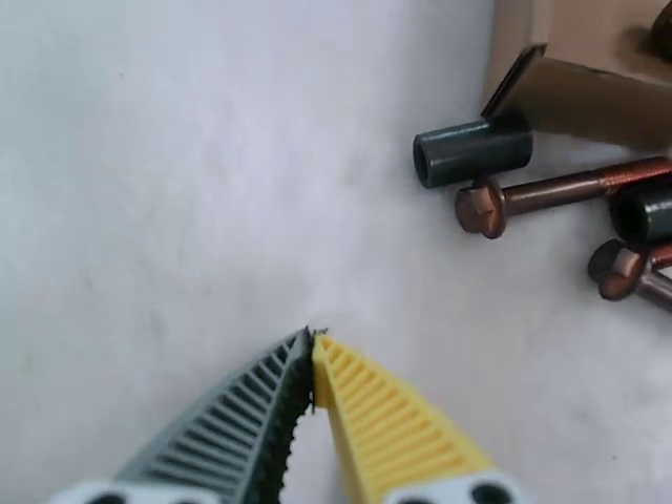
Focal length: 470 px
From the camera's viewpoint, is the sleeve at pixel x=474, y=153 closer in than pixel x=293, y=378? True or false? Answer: false
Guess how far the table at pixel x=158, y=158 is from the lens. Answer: approx. 16.3 cm
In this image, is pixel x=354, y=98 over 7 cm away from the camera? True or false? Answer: true
